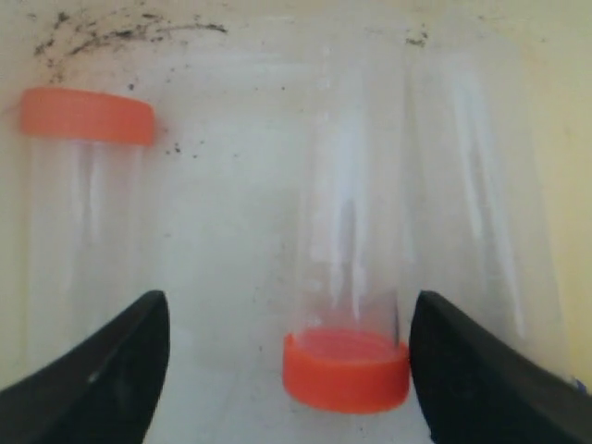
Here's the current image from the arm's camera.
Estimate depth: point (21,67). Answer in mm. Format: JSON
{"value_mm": 123}
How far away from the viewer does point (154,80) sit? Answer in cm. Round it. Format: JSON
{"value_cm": 14}
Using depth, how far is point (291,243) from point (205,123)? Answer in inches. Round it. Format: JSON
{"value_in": 2}
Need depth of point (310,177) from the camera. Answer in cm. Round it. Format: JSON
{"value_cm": 14}
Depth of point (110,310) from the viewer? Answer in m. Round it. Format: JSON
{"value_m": 0.14}
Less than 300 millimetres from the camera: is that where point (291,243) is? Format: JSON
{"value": true}
